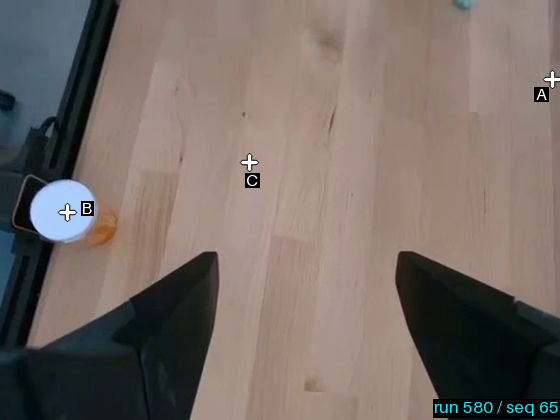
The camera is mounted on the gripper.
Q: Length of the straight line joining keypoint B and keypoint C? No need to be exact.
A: 16 cm
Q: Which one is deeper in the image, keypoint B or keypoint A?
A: Keypoint A
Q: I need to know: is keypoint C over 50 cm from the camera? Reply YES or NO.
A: NO
